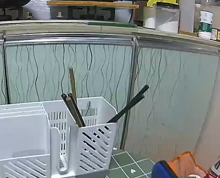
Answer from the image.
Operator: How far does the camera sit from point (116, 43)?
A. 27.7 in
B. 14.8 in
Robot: A.
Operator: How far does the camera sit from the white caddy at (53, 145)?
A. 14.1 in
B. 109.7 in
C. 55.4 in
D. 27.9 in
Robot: A.
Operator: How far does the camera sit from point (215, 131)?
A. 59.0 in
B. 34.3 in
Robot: B.
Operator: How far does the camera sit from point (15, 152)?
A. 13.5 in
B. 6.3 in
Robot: A.
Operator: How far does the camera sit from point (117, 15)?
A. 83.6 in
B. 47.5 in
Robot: B.
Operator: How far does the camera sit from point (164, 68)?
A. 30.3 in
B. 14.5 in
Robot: A.
